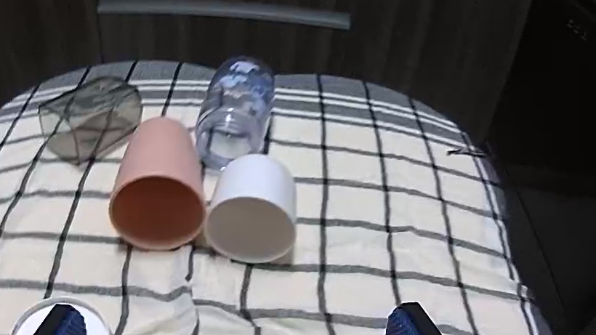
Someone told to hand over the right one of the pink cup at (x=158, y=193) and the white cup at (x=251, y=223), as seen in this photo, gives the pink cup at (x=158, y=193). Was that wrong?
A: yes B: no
A
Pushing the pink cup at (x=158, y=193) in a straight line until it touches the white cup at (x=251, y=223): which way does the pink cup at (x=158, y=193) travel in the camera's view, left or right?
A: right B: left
A
